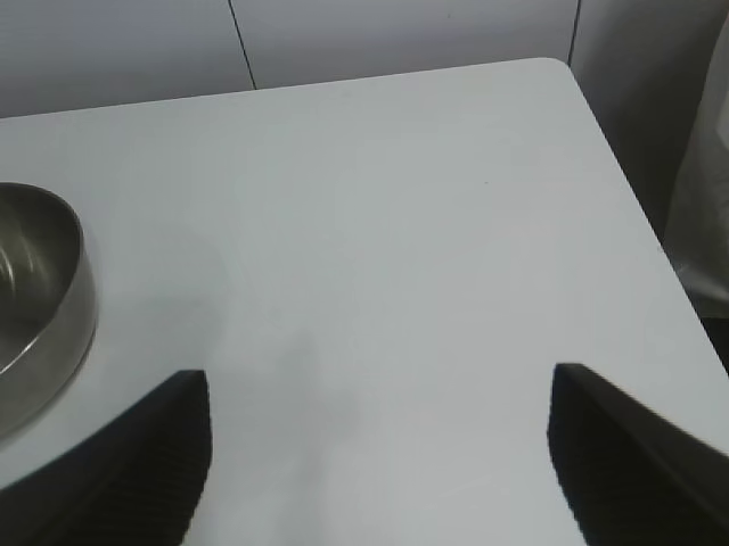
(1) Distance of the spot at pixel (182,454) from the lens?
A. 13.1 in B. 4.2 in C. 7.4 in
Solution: B
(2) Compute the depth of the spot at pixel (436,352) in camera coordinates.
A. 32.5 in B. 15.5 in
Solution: B
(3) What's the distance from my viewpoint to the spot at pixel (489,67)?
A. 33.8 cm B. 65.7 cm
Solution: B
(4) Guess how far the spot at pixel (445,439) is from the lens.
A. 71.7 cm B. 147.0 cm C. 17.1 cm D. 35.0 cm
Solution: D
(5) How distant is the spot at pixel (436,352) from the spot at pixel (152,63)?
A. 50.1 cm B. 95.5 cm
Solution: A
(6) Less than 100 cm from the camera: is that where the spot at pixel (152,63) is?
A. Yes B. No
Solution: A
